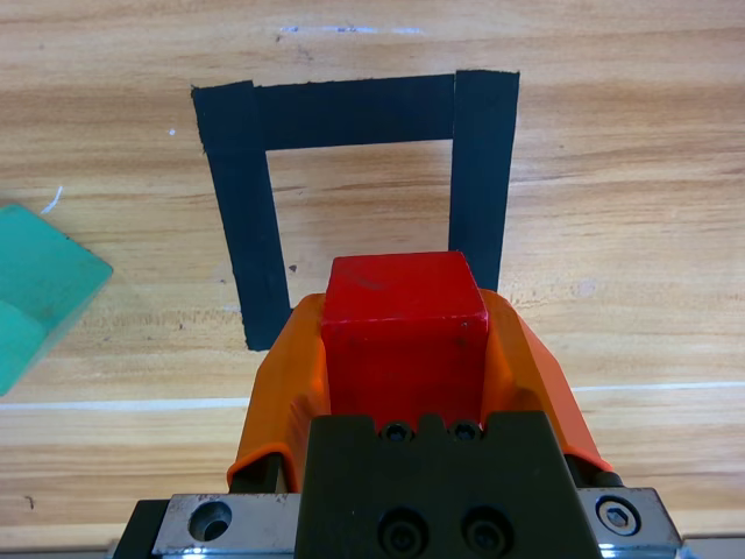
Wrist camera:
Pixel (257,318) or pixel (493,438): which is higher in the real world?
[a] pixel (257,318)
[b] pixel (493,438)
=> b
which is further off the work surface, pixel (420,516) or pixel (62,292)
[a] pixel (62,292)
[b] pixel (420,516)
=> b
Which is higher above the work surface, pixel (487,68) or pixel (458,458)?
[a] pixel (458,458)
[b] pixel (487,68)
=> a
